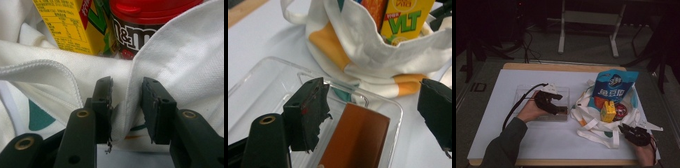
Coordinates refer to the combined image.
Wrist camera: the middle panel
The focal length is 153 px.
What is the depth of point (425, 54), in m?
0.20
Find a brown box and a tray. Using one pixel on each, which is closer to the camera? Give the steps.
Brown box: at (357, 140), depth ~ 14.1 cm
Tray: at (254, 87), depth ~ 23.0 cm
Compare the depths: 14.1 < 23.0
Closer: brown box
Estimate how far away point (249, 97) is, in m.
0.22
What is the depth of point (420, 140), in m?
0.21
